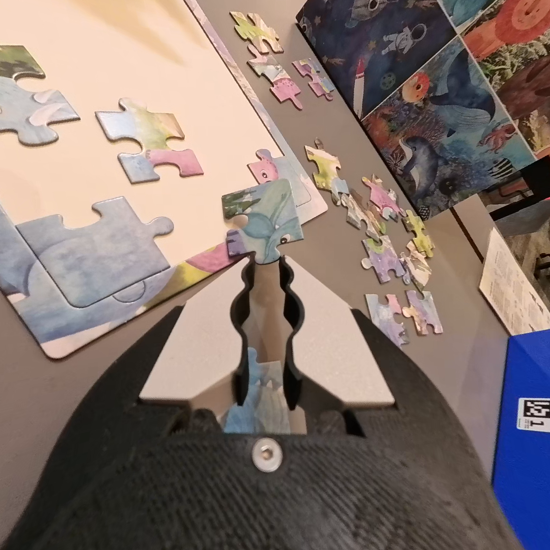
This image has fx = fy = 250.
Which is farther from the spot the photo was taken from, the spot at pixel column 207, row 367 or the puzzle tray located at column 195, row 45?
the puzzle tray located at column 195, row 45
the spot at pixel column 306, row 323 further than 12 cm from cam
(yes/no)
no
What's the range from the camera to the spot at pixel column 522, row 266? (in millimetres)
2981 mm
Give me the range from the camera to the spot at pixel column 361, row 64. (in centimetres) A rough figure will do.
31 cm
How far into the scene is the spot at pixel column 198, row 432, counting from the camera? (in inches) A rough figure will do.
2 in
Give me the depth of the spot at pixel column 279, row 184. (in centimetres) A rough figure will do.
16 cm
